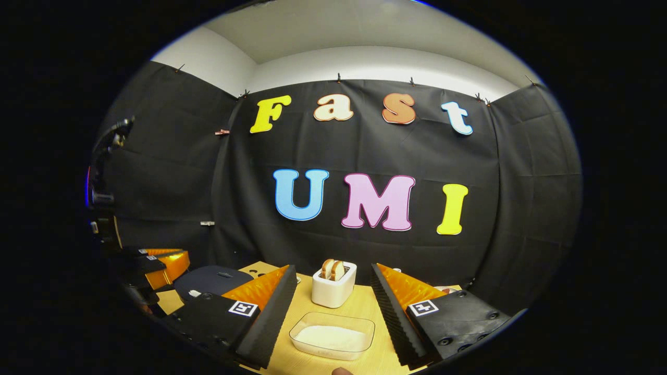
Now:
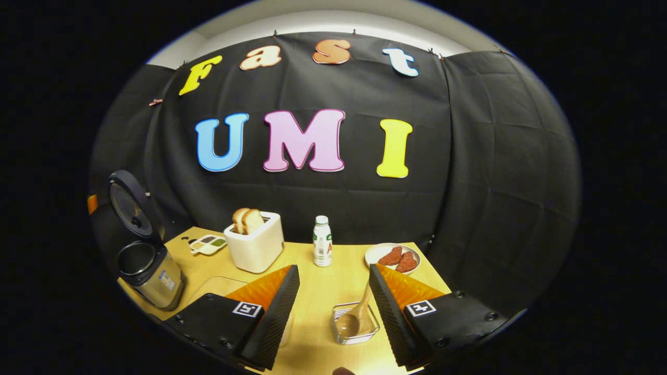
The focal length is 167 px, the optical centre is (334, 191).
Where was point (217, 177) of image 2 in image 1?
[294, 224]
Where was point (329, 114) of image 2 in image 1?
[402, 181]
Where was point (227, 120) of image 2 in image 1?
[307, 174]
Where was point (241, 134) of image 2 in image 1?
[321, 190]
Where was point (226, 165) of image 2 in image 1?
[305, 216]
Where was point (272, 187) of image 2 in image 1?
[348, 240]
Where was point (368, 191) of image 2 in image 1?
[427, 246]
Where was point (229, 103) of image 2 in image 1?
[307, 155]
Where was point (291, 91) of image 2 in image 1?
[366, 152]
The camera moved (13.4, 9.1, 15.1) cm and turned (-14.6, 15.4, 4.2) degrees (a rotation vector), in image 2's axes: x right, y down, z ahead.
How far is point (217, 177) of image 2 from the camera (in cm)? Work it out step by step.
Match in image 1: (294, 224)
Lens distortion: too large to triangulate
Depth ≈ 68.2 cm
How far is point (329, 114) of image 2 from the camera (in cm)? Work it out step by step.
Match in image 1: (402, 181)
Lens distortion: too large to triangulate
Depth ≈ 68.5 cm
